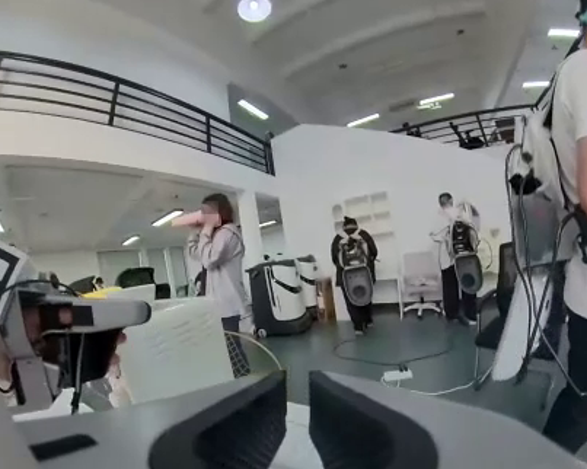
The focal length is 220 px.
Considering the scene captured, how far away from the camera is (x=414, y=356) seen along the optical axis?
1701mm

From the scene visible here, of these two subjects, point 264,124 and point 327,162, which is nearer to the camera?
point 327,162

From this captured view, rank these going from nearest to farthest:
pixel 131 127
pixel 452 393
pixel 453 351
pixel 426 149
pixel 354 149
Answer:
pixel 452 393 → pixel 453 351 → pixel 131 127 → pixel 426 149 → pixel 354 149

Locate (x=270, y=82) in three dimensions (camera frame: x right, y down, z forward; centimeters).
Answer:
(-54.8, -362.3, 472.9)

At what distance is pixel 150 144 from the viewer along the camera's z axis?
93.99 inches

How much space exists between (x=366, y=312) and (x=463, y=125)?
4383 millimetres

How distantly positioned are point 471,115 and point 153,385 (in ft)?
19.066

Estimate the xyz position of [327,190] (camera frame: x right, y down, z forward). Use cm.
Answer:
(57.7, -77.7, 376.7)

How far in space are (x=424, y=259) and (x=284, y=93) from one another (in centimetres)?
493.9

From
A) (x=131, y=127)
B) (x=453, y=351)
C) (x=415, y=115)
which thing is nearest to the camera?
(x=453, y=351)

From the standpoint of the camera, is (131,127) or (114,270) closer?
(131,127)

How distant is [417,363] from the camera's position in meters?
1.561

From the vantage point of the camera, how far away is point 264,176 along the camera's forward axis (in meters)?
4.213

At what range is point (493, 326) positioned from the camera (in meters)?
1.020

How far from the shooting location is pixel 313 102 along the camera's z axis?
5.544m

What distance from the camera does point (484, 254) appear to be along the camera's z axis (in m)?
2.418

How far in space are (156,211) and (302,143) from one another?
3.177 m

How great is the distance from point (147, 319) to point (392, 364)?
6.864ft

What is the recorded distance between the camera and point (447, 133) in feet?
12.677

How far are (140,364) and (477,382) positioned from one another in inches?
73.61

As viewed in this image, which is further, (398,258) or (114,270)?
(114,270)

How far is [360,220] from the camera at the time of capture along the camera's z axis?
11.276 ft

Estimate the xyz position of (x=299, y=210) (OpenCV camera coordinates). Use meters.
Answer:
(0.107, -0.447, 4.041)
